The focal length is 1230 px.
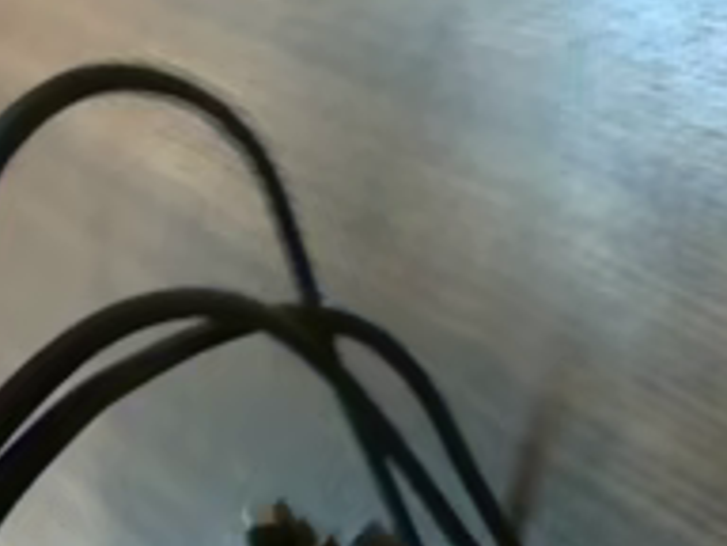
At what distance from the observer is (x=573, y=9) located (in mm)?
252

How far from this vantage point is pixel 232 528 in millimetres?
302

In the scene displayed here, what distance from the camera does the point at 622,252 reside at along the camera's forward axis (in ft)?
0.781

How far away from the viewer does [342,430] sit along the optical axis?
28.2 centimetres

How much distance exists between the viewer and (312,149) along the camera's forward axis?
0.984 feet

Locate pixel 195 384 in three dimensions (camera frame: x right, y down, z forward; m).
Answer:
(-0.044, 0.029, 0.319)

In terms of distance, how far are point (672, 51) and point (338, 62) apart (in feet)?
0.295

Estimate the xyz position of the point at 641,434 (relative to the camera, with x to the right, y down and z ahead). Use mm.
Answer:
(51, 30, 230)

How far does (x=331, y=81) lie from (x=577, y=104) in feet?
0.237

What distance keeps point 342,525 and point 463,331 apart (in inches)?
2.11

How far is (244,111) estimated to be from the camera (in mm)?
320

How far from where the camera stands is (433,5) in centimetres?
27.9

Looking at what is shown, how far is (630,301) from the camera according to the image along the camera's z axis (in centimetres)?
23.6

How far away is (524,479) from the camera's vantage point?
0.247m

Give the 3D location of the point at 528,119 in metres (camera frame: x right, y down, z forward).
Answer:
(0.034, -0.032, 0.257)
